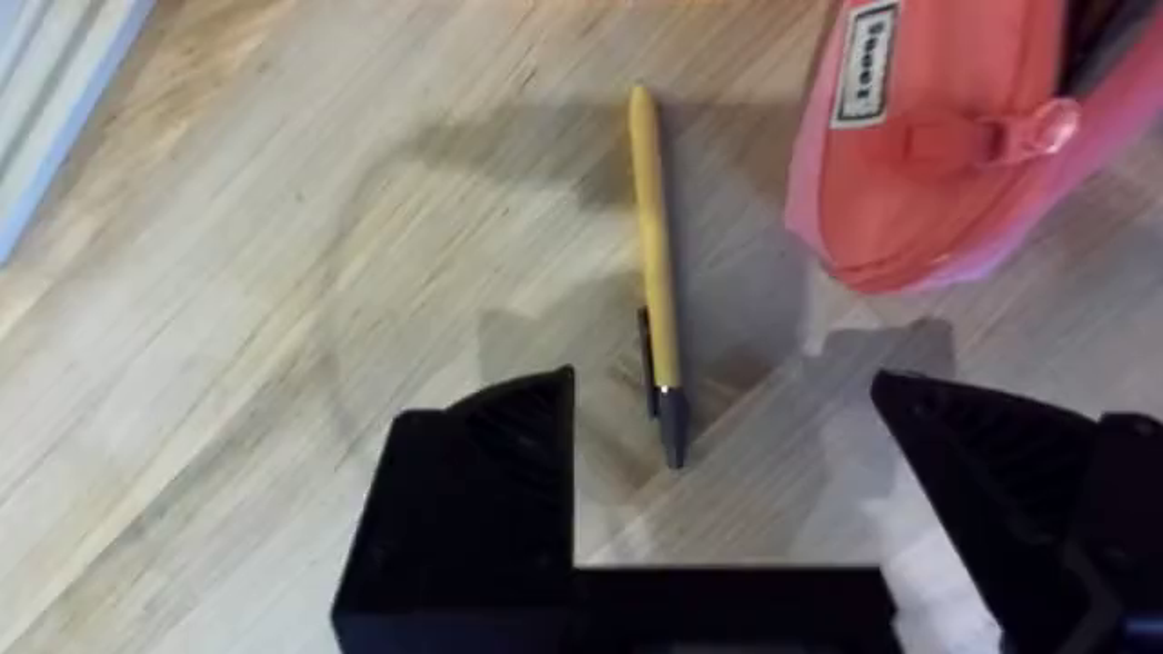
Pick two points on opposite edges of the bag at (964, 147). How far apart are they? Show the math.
Real span: about 9.6 cm
Opposite edges: (795, 147), (1122, 147)
Apparent span = 1122 - 795 = 327 px
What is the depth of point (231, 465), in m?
0.283
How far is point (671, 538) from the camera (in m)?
0.274
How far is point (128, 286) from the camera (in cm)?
27.4
